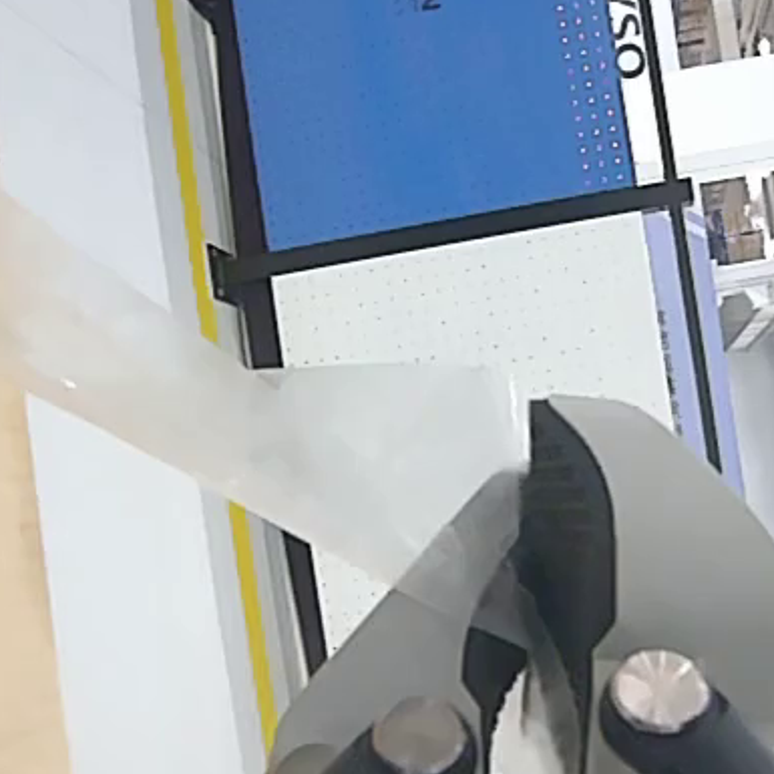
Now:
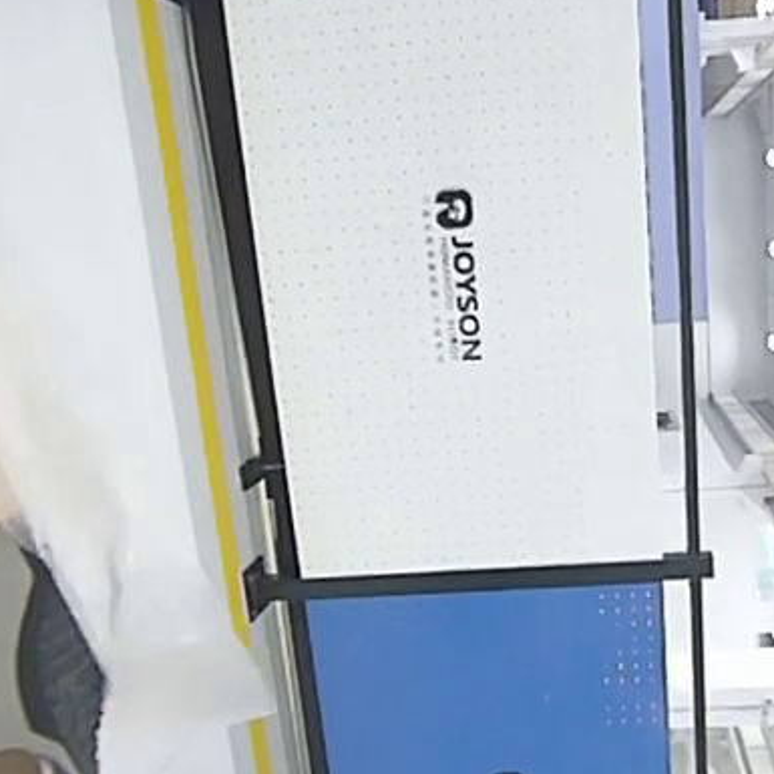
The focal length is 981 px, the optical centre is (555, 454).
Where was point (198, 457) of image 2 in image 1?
[256, 747]
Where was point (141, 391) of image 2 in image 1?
[195, 682]
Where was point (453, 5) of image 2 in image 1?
[482, 285]
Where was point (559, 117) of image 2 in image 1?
[589, 378]
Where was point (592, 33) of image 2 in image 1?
[612, 298]
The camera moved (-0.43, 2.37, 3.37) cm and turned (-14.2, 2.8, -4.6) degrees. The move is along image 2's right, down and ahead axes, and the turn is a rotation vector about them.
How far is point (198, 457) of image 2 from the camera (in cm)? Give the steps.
Match in image 1: (256, 747)
Lens distortion: too large to triangulate
Depth ≈ 216.8 cm
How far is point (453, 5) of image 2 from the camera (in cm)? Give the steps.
Match in image 1: (482, 285)
Lens distortion: too large to triangulate
Depth ≈ 215.0 cm
